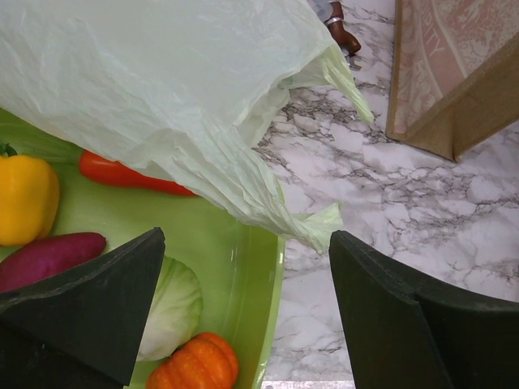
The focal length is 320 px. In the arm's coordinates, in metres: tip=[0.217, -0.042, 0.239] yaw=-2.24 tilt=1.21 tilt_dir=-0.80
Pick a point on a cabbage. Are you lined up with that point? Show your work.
Cabbage: at (175, 311)
Where the gripper would land if it went straight down: (194, 274)
Offset right in the image ≈ -0.023 m
Offset up in the image ≈ -0.036 m
Image right, in the arm's axes = (cos(yaw), sin(yaw)) = (cos(-2.24), sin(-2.24)) = (-0.620, -0.784)
Image up, in the arm's axes = (-sin(yaw), cos(yaw)) = (0.784, -0.620)
Move = offset right × image right + offset up × image up = -0.023 × (-0.620, -0.784) + (-0.036) × (0.784, -0.620) = (-0.014, 0.040) m
Target = tip + move = (0.217, -0.042) + (-0.014, 0.040) = (0.203, -0.002) m
Length of the move = √((-0.014)² + 0.040²) = 0.042 m
Lined up (within 0.02 m)? 0.042 ≥ 0.02, so no
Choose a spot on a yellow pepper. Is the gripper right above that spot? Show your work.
Yellow pepper: at (29, 190)
Where the gripper would land if it went straight down: (194, 274)
Offset right in the image ≈ -0.152 m
Offset up in the image ≈ 0.063 m
Image right, in the arm's axes = (cos(yaw), sin(yaw)) = (cos(-2.24), sin(-2.24)) = (-0.620, -0.784)
Image up, in the arm's axes = (-sin(yaw), cos(yaw)) = (0.784, -0.620)
Move = offset right × image right + offset up × image up = -0.152 × (-0.620, -0.784) + 0.063 × (0.784, -0.620) = (0.144, 0.080) m
Target = tip + move = (0.217, -0.042) + (0.144, 0.080) = (0.361, 0.038) m
Length of the move = √(0.144² + 0.080²) = 0.165 m
Lined up (within 0.02 m)? 0.165 ≥ 0.02, so no
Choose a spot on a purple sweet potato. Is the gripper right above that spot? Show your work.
Purple sweet potato: at (51, 255)
Where the gripper would land if it went straight down: (194, 274)
Offset right in the image ≈ -0.132 m
Offset up in the image ≈ 0.010 m
Image right, in the arm's axes = (cos(yaw), sin(yaw)) = (cos(-2.24), sin(-2.24)) = (-0.620, -0.784)
Image up, in the arm's axes = (-sin(yaw), cos(yaw)) = (0.784, -0.620)
Move = offset right × image right + offset up × image up = -0.132 × (-0.620, -0.784) + 0.010 × (0.784, -0.620) = (0.090, 0.097) m
Target = tip + move = (0.217, -0.042) + (0.090, 0.097) = (0.307, 0.055) m
Length of the move = √(0.090² + 0.097²) = 0.132 m
Lined up (within 0.02 m)? 0.132 ≥ 0.02, so no
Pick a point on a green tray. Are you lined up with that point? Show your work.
Green tray: at (235, 258)
Where the gripper would land if it went straight down: (194, 274)
Offset right in the image ≈ 0.046 m
Offset up in the image ≈ 0.020 m
Image right, in the arm's axes = (cos(yaw), sin(yaw)) = (cos(-2.24), sin(-2.24)) = (-0.620, -0.784)
Image up, in the arm's axes = (-sin(yaw), cos(yaw)) = (0.784, -0.620)
Move = offset right × image right + offset up × image up = 0.046 × (-0.620, -0.784) + 0.020 × (0.784, -0.620) = (-0.013, -0.048) m
Target = tip + move = (0.217, -0.042) + (-0.013, -0.048) = (0.204, -0.090) m
Length of the move = √((-0.013)² + (-0.048)²) = 0.050 m
Lined up (within 0.02 m)? 0.050 ≥ 0.02, so no
